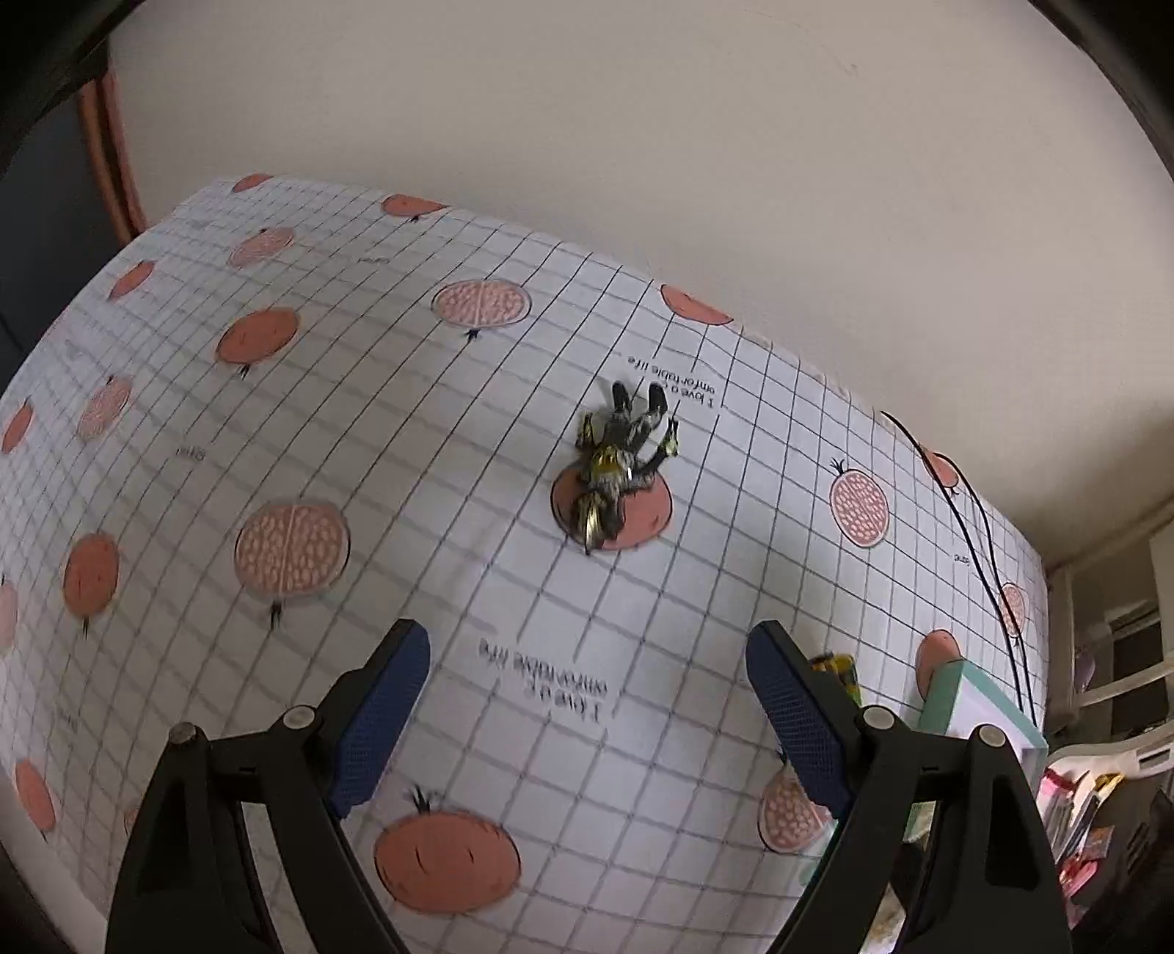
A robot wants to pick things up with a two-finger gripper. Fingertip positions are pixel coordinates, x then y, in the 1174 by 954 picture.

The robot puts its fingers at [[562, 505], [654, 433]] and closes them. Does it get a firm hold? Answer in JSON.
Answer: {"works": false, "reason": "finger_hits_object"}

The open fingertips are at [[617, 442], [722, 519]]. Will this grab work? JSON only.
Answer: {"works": false, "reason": "finger_hits_object"}

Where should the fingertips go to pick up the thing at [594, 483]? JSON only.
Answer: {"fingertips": [[566, 430], [660, 501]]}

